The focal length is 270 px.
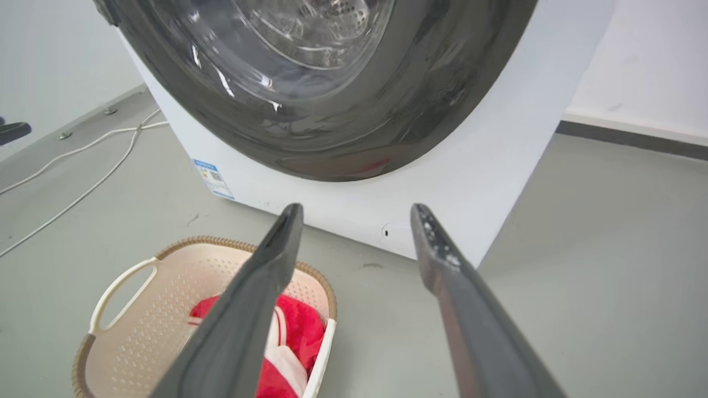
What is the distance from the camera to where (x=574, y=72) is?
21.8 centimetres

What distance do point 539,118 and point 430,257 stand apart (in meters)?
0.251

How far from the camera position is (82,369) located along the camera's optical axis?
30.7 centimetres

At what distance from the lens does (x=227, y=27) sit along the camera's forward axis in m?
0.360

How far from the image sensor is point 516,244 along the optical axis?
568 mm

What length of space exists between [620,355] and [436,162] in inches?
17.94

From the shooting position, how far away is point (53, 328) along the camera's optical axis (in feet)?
1.641

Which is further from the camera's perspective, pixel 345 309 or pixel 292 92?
pixel 345 309

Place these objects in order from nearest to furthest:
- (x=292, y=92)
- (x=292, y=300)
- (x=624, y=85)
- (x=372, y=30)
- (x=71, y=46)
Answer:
(x=372, y=30) → (x=292, y=92) → (x=292, y=300) → (x=624, y=85) → (x=71, y=46)

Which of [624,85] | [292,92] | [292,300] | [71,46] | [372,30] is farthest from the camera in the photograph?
[71,46]

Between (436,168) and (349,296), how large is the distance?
0.307 metres

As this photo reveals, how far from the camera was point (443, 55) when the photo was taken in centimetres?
20.9

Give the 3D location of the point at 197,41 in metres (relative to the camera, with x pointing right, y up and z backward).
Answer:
(-0.207, 0.208, -0.355)

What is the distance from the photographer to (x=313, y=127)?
334mm

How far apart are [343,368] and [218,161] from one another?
45.8 cm

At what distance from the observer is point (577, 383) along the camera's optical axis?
392 millimetres

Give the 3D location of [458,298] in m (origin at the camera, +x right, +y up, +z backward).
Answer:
(0.028, -0.027, -0.070)

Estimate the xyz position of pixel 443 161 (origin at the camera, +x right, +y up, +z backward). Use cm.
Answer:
(11.3, 4.3, -33.4)

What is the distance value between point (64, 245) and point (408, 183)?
2.819ft

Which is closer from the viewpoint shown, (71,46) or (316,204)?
(316,204)

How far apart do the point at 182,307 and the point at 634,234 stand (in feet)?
3.033

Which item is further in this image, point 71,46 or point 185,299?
point 71,46

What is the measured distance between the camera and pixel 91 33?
921 mm
